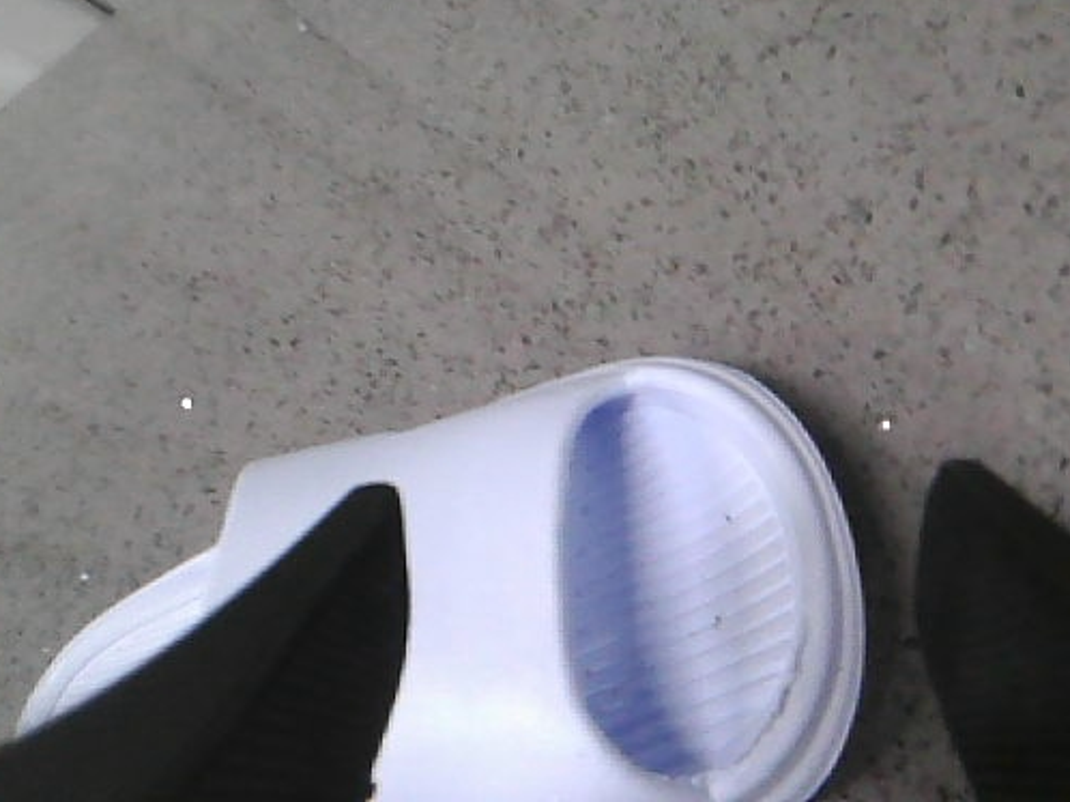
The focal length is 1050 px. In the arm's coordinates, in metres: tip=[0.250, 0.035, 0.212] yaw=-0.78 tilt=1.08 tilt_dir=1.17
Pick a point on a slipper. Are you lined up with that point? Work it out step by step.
Slipper: pixel (637, 592)
Spot straight below the gripper: (988, 696)
Gap right in the image ~ -0.059 m
Gap up in the image ~ 0.024 m
Image right, in the arm's axes = (cos(yaw), sin(yaw)) = (cos(-0.78), sin(-0.78)) = (0.711, -0.703)
Image up, in the arm's axes = (-sin(yaw), cos(yaw)) = (0.703, 0.711)
Move = gap right * image right + gap up * image up = -0.059 * (0.711, -0.703) + 0.024 * (0.703, 0.711) = (-0.025, 0.059) m
Goal = tip + move = (0.250, 0.035) + (-0.025, 0.059) = (0.225, 0.094) m
Length of the move = sqrt((-0.025)**2 + 0.059**2) = 0.064 m
Lined up (within 0.02 m)? 0.064 >= 0.02, so no
